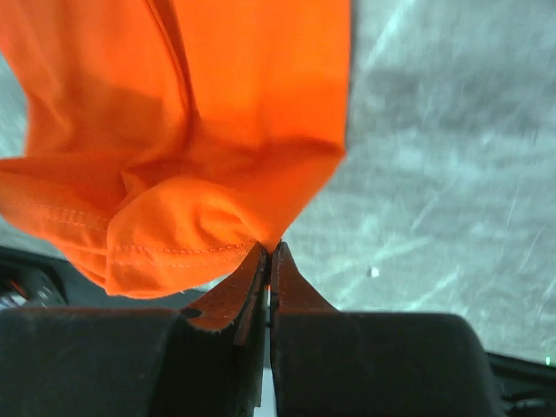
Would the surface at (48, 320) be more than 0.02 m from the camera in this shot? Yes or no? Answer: Yes.
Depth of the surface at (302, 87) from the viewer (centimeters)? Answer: About 17.7 cm.
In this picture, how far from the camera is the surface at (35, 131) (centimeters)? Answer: 23.6 cm.
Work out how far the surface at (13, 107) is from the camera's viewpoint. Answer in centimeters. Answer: The camera is 25.3 cm from the surface at (13, 107).
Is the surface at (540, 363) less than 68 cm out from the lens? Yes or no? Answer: Yes.
